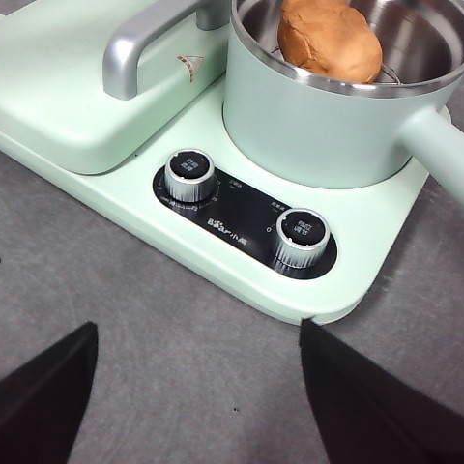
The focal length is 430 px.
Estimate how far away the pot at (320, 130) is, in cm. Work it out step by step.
Actual size ~ 14.6 cm
Edge pixels: (224, 117), (445, 117)
Size in pixels = 445 - 224 = 221 px
Depth = focal length * actual size / size in pixels = 430 * 14.6 / 221 = 28.4 cm
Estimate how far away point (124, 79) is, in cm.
29.2
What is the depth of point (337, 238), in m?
0.287
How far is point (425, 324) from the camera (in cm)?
31.3
